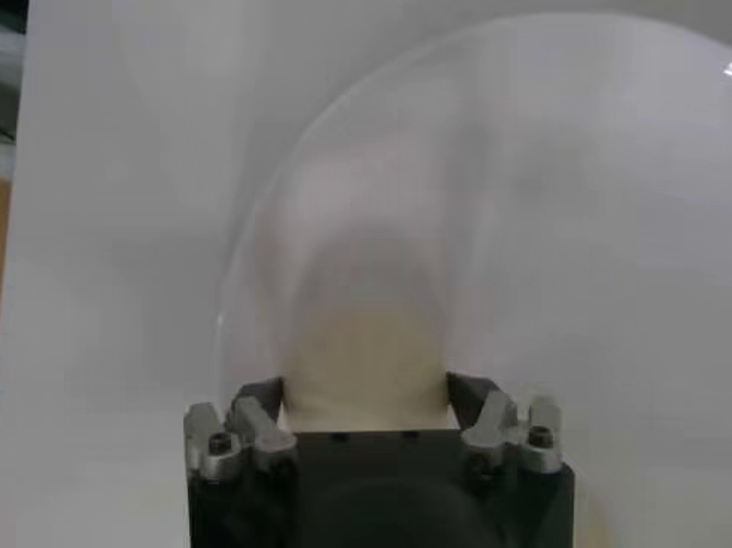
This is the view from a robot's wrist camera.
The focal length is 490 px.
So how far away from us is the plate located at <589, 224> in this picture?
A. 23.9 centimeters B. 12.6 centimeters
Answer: A
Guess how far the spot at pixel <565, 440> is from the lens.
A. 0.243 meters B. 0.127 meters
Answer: A
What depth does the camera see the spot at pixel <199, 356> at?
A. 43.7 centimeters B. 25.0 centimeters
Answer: B
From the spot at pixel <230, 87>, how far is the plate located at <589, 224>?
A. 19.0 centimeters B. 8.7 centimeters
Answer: A
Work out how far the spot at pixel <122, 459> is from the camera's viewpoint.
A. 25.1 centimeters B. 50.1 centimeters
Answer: A
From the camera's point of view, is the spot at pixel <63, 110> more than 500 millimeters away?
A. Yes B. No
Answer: B
